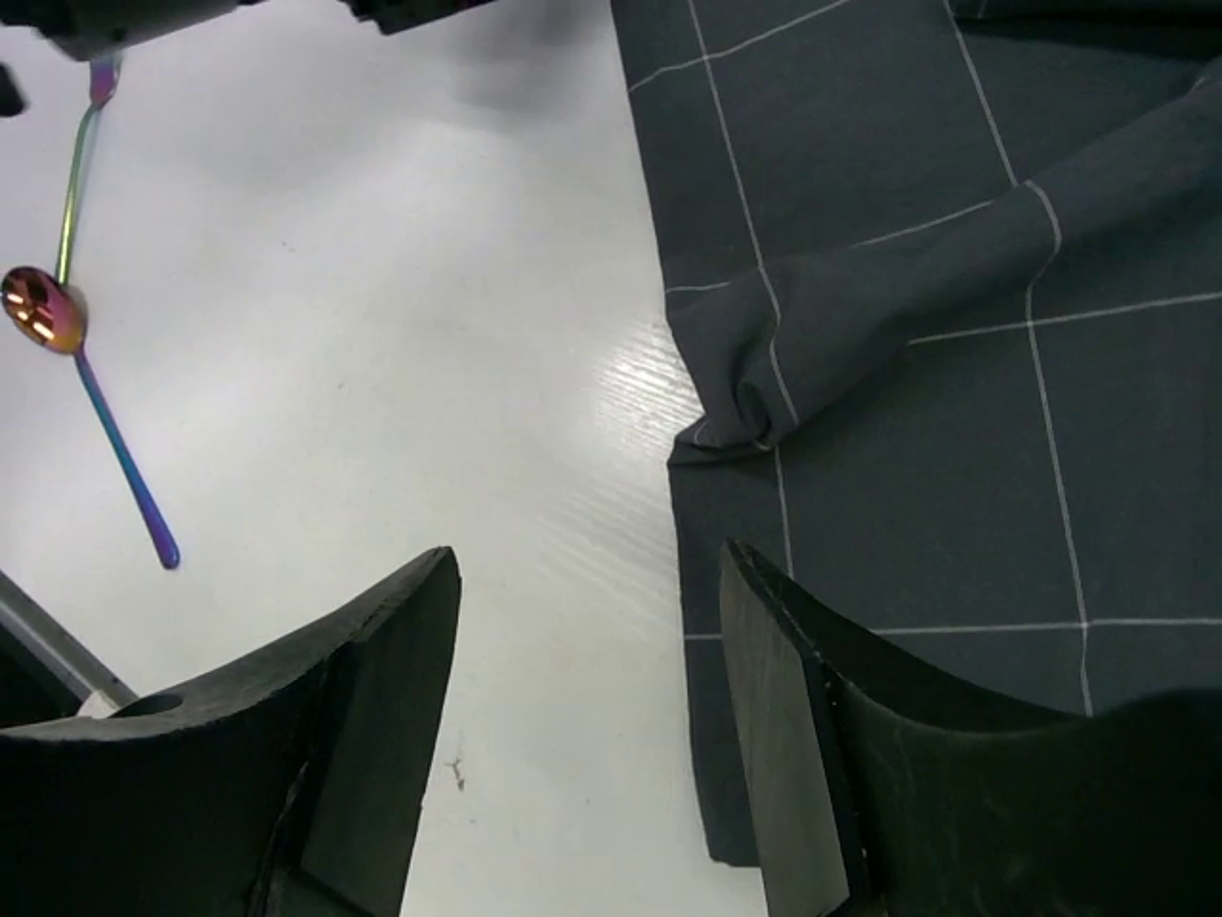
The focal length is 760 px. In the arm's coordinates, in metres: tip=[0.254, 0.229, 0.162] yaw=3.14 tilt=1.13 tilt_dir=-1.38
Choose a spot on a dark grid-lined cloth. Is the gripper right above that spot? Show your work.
Dark grid-lined cloth: pixel (940, 214)
Spot straight below the gripper: (747, 589)
Offset right in the picture ≈ 0.077 m
Offset up in the picture ≈ 0.126 m
Picture right, in the arm's axes = (cos(yaw), sin(yaw)) = (cos(3.14), sin(3.14)) = (-1.000, 0.002)
Picture up, in the arm's axes = (-sin(yaw), cos(yaw)) = (-0.002, -1.000)
Move = offset right × picture right + offset up × picture up = 0.077 × (-1.000, 0.002) + 0.126 × (-0.002, -1.000) = (-0.077, -0.126) m
New position = tip + move = (0.254, 0.229) + (-0.077, -0.126) = (0.177, 0.103) m
Distance to move = √((-0.077)² + (-0.126)²) = 0.148 m
Lined up (within 0.02 m)? 0.148 ≥ 0.02, so no
